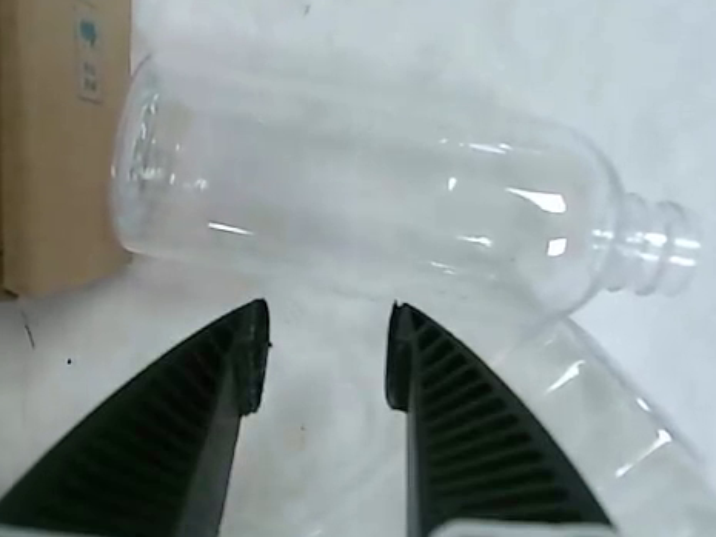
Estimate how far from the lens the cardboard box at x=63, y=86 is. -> approximately 122 millimeters
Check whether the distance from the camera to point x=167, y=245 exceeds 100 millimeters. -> yes
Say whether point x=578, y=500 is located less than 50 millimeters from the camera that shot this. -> no
